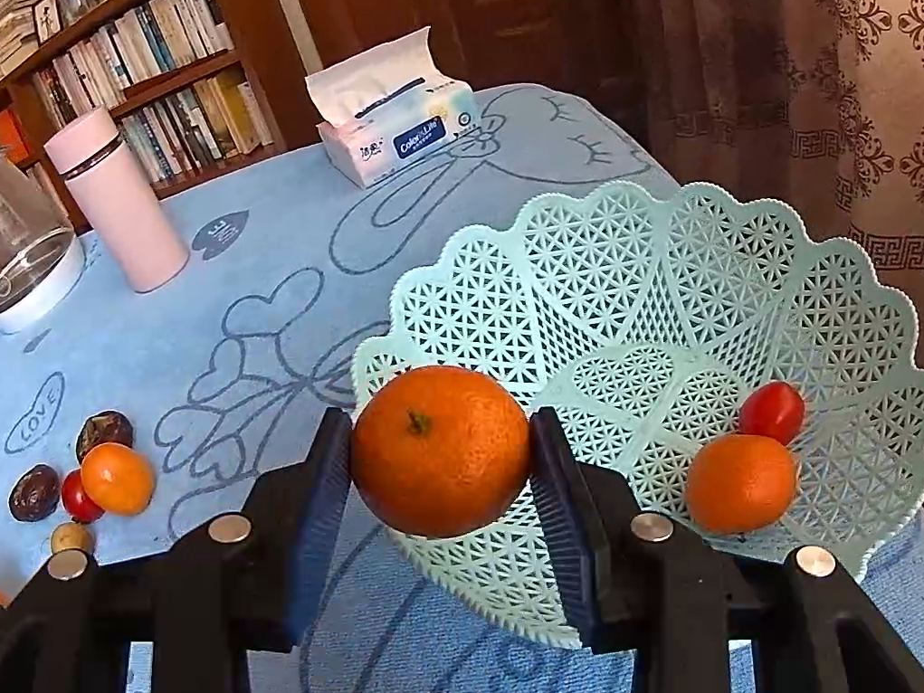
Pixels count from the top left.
(1) If the arm must stay on the far side of the small red tomato at (770, 412) from the orange fruit at (439, 441), which side of the small red tomato at (770, 412) should it be on, left or right?
Solution: right
(2) To stop the small red tomato at (770, 412) from being pushed sideways into the orange fruit at (439, 441), which side of the small red tomato at (770, 412) should a stopper go on, right or left, as the camera sees it?
Solution: left
(3) To touch the small red tomato at (770, 412), would the camera have to travel farther than the orange fruit at (439, 441) is from it?
Solution: yes
